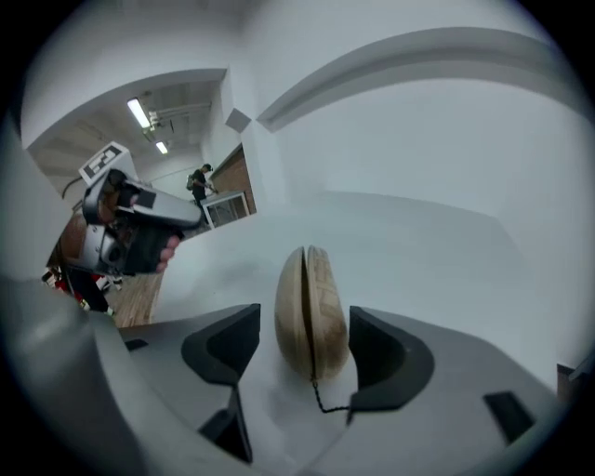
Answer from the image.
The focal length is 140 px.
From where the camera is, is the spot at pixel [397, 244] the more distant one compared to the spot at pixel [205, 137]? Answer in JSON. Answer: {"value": false}
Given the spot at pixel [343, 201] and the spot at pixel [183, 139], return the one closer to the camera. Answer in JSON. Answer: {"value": "spot at pixel [343, 201]"}
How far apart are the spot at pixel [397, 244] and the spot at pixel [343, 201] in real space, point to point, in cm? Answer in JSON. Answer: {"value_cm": 43.7}
